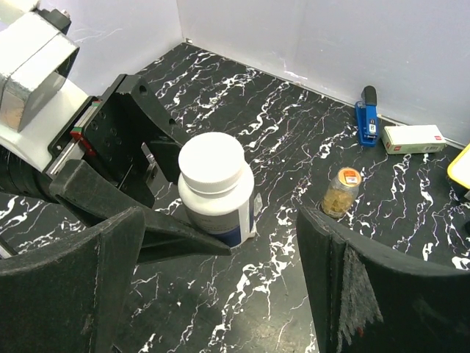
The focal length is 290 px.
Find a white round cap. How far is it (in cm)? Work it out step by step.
Position in the image: (211, 161)
Edges: (180, 169), (244, 156)
Size in the image = √((244 − 180)² + (169 − 156)²) = 65 px
Real size ≈ 3.7 cm
Depth = focal length × real size ÷ size in the image = 290 × 3.7 ÷ 65 = 16.5 cm
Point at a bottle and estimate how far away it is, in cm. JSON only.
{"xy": [216, 182], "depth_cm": 16.0}
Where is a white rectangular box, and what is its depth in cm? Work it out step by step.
Position in the image: (416, 139)
Edges: (413, 126), (414, 153)
Size in the image = √((414 − 413)² + (153 − 126)²) = 27 px
Real size ≈ 6.0 cm
Depth = focal length × real size ÷ size in the image = 290 × 6.0 ÷ 27 = 64.4 cm
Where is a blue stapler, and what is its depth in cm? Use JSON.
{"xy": [366, 107], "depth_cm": 65.6}
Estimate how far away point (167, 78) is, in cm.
80.0
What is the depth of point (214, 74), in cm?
80.8
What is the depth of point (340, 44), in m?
0.678
